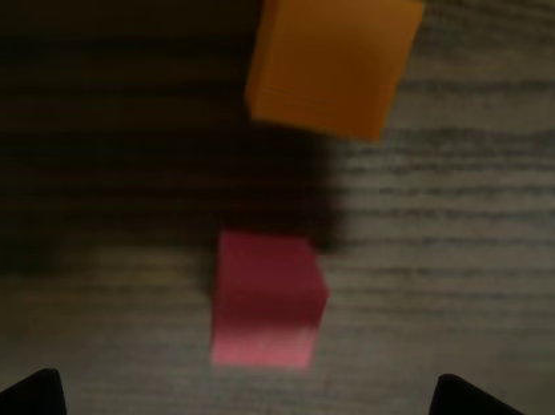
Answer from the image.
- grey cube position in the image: Not found
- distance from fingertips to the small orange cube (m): 0.073
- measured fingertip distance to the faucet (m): Not in this picture
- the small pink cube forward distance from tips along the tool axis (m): 0.013
